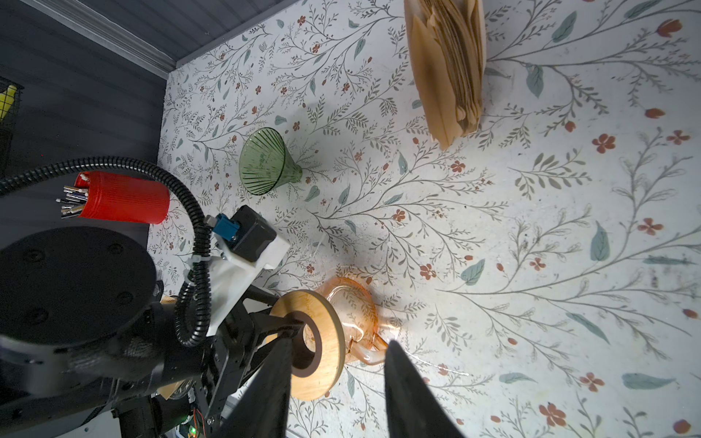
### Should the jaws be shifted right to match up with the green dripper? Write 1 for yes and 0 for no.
0

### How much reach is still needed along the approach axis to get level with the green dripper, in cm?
34.1 cm

